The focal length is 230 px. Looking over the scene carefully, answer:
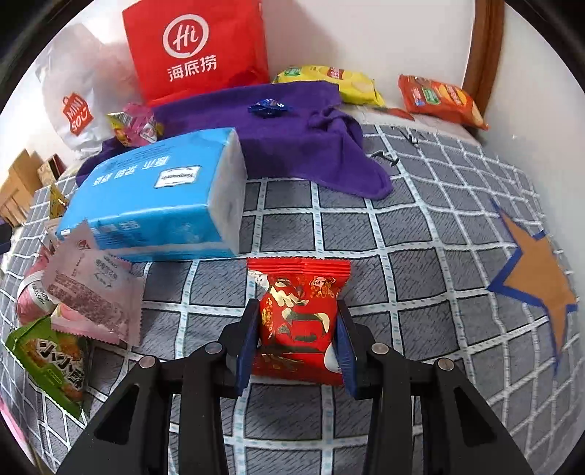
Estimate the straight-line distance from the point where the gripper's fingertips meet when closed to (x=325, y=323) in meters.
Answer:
0.036

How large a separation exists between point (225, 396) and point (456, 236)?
0.182m

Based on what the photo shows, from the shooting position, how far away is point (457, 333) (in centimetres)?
10.3

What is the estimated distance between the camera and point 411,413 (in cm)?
4.4

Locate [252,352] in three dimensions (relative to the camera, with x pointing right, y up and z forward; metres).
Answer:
(-0.019, -0.044, 0.088)

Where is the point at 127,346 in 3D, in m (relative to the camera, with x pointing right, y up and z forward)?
(-0.112, -0.065, 0.108)

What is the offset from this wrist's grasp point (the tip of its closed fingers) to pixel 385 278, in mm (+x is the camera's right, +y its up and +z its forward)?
(54, 18, 2)

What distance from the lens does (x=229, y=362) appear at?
7.0 cm

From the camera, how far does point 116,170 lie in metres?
0.122

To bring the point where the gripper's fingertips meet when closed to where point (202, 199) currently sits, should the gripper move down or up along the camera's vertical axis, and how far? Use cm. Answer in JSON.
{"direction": "up", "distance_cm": 6.1}

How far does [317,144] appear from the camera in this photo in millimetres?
163

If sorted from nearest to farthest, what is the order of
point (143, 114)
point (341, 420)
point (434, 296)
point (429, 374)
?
1. point (429, 374)
2. point (341, 420)
3. point (434, 296)
4. point (143, 114)

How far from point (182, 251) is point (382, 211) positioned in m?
0.146

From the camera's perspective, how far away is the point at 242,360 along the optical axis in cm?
7.3

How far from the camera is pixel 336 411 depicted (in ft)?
0.288

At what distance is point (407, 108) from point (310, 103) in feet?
0.630

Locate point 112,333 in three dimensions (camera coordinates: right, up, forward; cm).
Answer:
(-11.1, -5.1, 9.5)

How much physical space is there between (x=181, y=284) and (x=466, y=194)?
0.262 meters

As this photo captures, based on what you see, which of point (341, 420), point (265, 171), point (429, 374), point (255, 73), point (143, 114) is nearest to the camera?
point (429, 374)

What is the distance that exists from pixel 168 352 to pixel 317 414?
9.2 centimetres

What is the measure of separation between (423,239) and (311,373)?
117 mm

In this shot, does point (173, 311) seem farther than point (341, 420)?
Yes

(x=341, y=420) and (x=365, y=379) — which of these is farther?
(x=341, y=420)

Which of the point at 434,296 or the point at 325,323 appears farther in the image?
the point at 434,296

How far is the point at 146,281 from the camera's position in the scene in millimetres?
136

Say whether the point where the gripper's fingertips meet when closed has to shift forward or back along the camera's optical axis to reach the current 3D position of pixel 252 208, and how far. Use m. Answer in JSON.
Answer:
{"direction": "forward", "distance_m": 0.041}

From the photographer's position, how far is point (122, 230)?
4.26 inches
